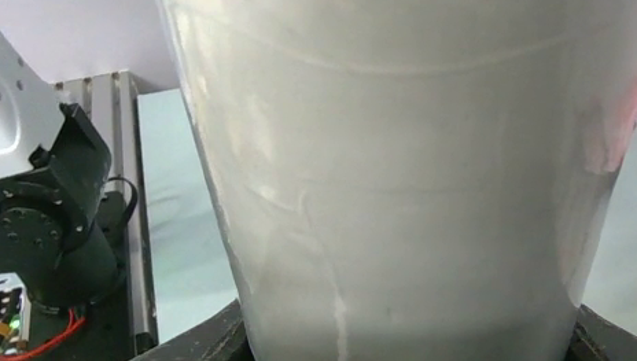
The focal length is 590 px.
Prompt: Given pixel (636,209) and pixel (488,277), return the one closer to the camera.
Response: Pixel (488,277).

